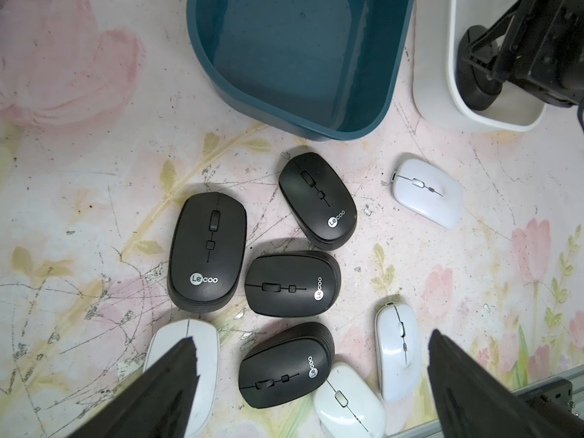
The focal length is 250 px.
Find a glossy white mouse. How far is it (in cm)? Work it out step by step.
Location: (425, 189)
Edge pixels: (418, 213), (440, 170)
Span in pixels = √((440 - 418)² + (213 - 170)²) = 48 px
True span ≈ 5.6 cm
Distance from the camera = focal length × true span / span in pixels = 250 × 5.6 / 48 = 29.2 cm
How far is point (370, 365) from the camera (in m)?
0.30
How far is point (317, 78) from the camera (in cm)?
25.6
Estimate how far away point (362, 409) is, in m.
0.26
